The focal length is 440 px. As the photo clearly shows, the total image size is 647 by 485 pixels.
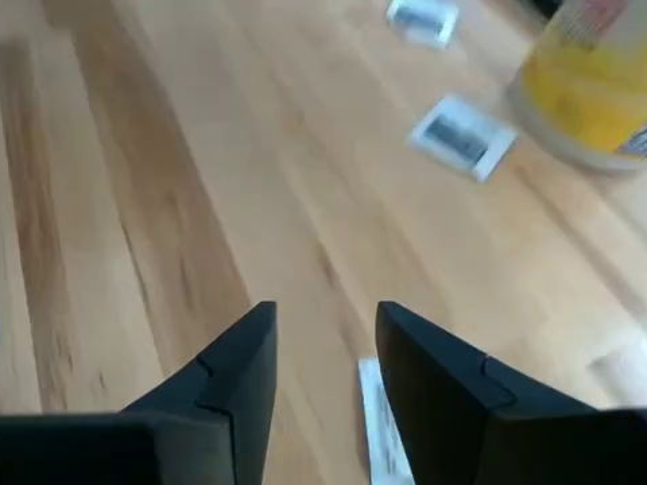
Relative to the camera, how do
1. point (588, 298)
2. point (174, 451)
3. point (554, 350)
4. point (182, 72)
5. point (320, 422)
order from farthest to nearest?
point (182, 72), point (588, 298), point (554, 350), point (320, 422), point (174, 451)

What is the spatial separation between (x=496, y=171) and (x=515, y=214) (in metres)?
0.031

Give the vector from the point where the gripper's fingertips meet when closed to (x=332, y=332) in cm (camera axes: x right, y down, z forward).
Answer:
(0.1, 2.1, 8.4)

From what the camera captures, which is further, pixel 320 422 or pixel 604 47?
pixel 604 47

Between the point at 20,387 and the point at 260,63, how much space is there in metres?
0.224

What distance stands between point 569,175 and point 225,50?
0.231 m

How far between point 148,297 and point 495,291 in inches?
6.49

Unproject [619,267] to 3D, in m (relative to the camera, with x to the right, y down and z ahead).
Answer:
(0.159, 0.014, 0.247)

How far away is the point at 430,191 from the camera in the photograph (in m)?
0.249

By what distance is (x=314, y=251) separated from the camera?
0.213m

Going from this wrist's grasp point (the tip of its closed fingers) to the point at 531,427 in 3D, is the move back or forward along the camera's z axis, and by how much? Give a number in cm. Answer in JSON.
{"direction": "back", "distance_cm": 5.9}

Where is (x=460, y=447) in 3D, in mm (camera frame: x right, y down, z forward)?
(20, 31, 67)

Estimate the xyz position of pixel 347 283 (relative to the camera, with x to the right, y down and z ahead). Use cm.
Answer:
(1.1, 1.9, 20.8)

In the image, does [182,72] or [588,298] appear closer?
[588,298]

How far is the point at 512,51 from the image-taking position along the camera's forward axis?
1.128 ft

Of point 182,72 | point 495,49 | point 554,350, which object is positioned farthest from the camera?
point 495,49

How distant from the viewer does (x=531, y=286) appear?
22.9cm

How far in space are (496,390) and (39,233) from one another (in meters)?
0.199

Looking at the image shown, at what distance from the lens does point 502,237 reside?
24.2 cm

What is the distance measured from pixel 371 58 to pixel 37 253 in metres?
0.241

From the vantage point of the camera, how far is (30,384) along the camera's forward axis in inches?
6.14

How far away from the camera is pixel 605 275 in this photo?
0.242 m

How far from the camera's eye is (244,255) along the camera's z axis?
0.669 ft

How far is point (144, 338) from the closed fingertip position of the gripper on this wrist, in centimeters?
10.2

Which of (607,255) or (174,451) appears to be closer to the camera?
(174,451)

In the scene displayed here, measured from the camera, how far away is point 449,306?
21.2 cm

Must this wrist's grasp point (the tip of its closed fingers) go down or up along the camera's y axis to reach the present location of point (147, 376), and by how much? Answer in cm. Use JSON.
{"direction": "down", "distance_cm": 3.4}
